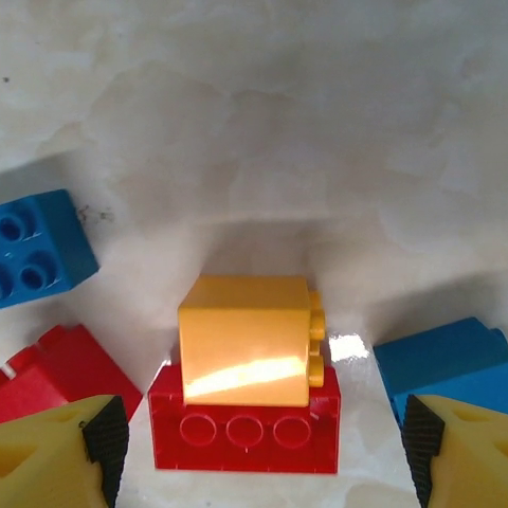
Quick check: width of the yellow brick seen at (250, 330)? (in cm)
Roughly 4.3 cm.
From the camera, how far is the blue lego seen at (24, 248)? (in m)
Roughly 0.129 m.
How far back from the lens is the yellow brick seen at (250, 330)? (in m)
The camera is 0.120 m from the yellow brick seen at (250, 330).
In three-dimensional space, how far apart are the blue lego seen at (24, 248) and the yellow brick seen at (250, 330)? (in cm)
I get 7.5 cm.
